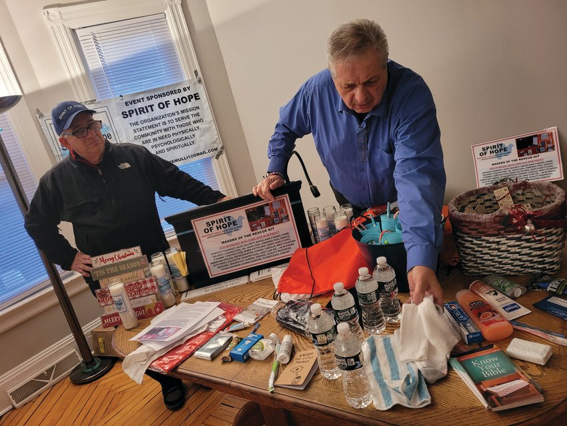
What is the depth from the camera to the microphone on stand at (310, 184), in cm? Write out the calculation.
Edge pixels: (293, 150), (318, 197)
Real size parallel to the image plane ≈ 24.7 cm
Size in pixels = sqrt((318 - 293)^2 + (197 - 150)^2) = 53 px
Focal length ≈ 380 px
Depth = focal length * real size / size in pixels = 380 * 24.7 / 53 = 177.1 cm
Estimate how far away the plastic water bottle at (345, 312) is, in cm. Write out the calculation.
Edge pixels: (342, 283), (359, 341)
Real size parallel to the image plane ≈ 17.7 cm
Size in pixels = sqrt((359 - 342)^2 + (341 - 283)^2) = 60 px
Depth = focal length * real size / size in pixels = 380 * 17.7 / 60 = 112.1 cm
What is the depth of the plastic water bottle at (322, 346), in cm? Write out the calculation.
Edge pixels: (317, 303), (330, 380)
Real size parallel to the image plane ≈ 21.4 cm
Size in pixels = sqrt((330 - 317)^2 + (380 - 303)^2) = 78 px
Depth = focal length * real size / size in pixels = 380 * 21.4 / 78 = 104.3 cm
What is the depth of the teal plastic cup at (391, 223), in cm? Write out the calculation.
Edge pixels: (380, 222), (399, 222)
Real size parallel to the image plane ≈ 6.5 cm
Size in pixels = 399 - 380 = 19 px
Depth = focal length * real size / size in pixels = 380 * 6.5 / 19 = 130.0 cm
